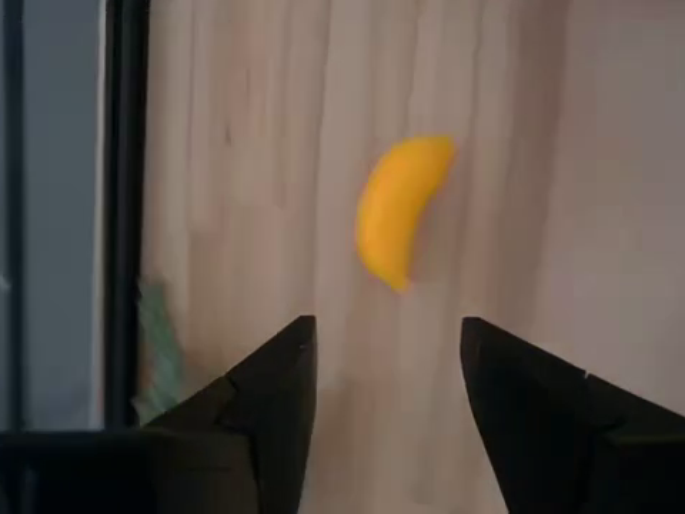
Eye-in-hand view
- Shift needed to aim at the yellow banana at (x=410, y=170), excluding any forward motion? Give it in cm. Answer in JSON. Use signs: + is right and down.
- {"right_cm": 2.4, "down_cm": -1.5}
- How far ahead of your fingertips is the yellow banana, counting only the way the gripper faces? Give it in cm. Answer in JSON.
- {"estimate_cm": 16.6}
